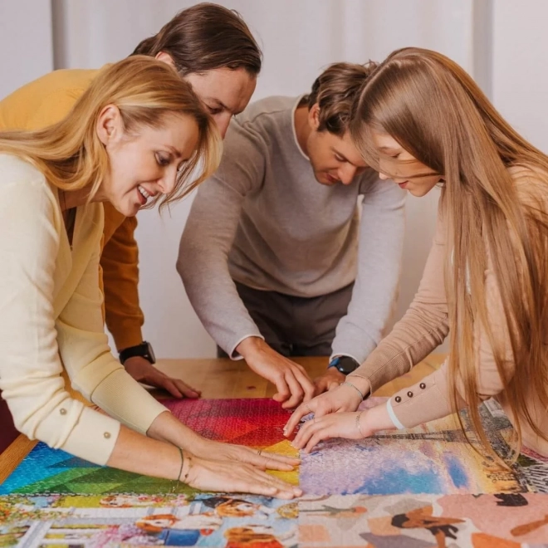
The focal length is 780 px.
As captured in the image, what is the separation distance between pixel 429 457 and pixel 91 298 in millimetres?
654

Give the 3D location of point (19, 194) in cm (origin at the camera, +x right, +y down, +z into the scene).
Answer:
(-36, -11, 110)

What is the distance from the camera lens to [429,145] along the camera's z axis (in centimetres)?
124

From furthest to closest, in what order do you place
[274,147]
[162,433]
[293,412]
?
[274,147]
[293,412]
[162,433]

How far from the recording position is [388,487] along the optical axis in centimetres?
116

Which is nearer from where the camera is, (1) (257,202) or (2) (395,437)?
(2) (395,437)

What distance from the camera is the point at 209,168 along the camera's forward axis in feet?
4.44

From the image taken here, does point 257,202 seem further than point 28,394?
Yes

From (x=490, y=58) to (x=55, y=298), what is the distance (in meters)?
1.76

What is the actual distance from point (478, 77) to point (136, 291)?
1443 millimetres

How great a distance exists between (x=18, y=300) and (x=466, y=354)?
67 cm

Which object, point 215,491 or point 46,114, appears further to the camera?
point 46,114

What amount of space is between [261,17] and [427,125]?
62.7 inches

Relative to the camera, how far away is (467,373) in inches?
47.7

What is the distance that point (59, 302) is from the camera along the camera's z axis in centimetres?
134

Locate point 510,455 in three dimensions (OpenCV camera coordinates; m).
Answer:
(0.39, 0.30, 1.28)

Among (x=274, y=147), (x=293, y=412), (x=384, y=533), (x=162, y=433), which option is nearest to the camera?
(x=384, y=533)

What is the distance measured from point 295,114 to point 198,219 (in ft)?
1.19

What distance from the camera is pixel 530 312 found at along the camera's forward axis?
46.4 inches

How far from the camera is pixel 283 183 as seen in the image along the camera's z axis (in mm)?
1914

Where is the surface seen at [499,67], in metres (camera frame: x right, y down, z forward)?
(0.70, -0.64, 2.41)

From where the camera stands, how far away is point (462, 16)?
2.62 m

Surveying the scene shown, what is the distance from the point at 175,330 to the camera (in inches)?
117
